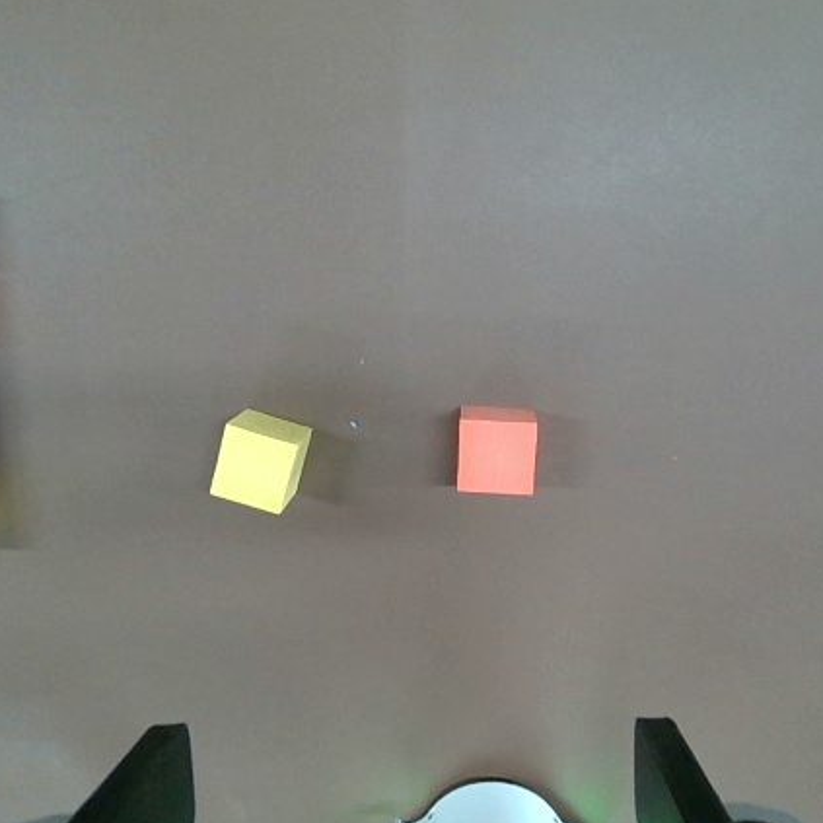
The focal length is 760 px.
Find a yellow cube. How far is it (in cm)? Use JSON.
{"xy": [261, 456], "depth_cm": 60.2}
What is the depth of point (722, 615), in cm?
69.7
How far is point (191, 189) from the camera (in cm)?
60.6
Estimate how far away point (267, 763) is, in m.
0.751
